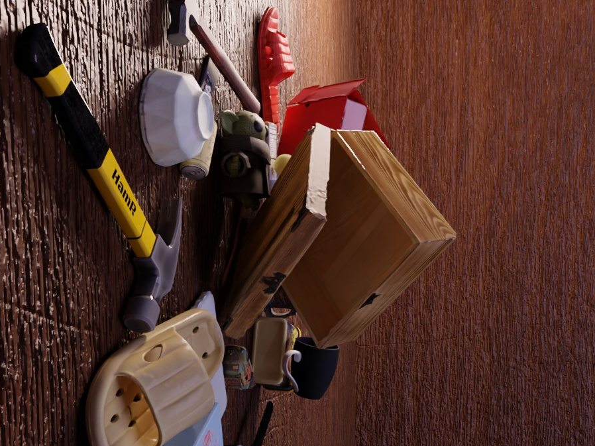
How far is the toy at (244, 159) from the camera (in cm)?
95.0
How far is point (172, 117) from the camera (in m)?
0.694
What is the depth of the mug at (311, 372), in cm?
111.6
